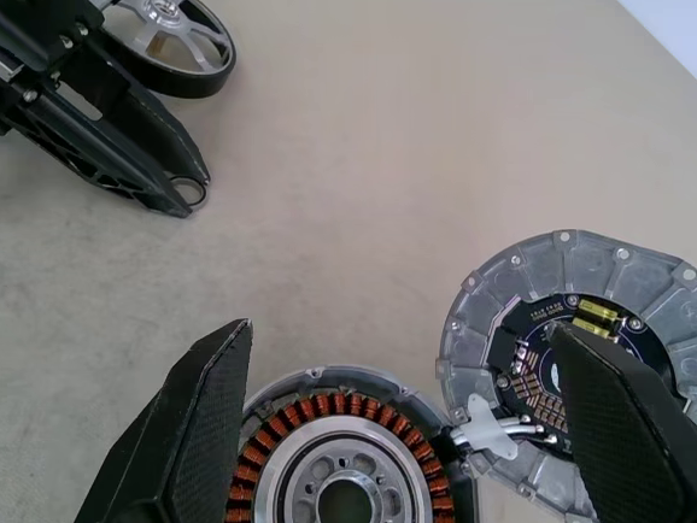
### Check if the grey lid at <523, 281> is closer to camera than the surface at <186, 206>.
yes

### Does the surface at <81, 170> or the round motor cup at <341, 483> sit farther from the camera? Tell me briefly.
Looks like the surface at <81, 170>.

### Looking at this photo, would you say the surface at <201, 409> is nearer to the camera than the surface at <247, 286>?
yes

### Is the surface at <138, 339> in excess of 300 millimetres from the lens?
no

